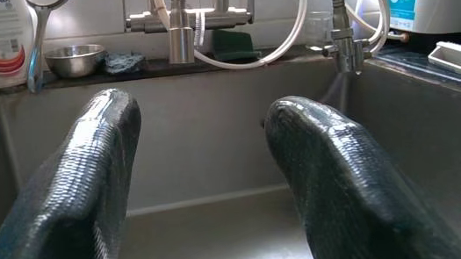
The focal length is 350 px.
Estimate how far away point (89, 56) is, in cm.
46.7
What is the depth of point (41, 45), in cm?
46.5
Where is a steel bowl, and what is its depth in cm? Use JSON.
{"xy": [69, 61], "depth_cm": 46.1}
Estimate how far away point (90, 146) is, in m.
0.067
